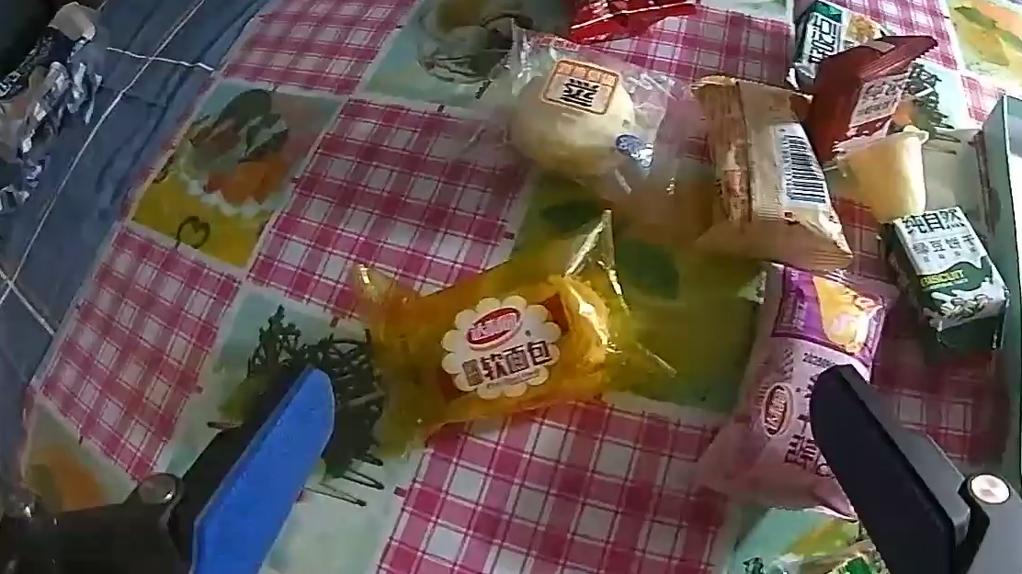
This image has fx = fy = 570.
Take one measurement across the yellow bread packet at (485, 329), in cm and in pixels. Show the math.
True span: about 9.6 cm
Edge pixels: (375, 359), (621, 294)
Apparent span = sqrt((621 - 375)^2 + (359 - 294)^2) = 254 px
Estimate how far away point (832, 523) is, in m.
0.18
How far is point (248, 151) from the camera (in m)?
0.30
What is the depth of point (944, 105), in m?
0.29
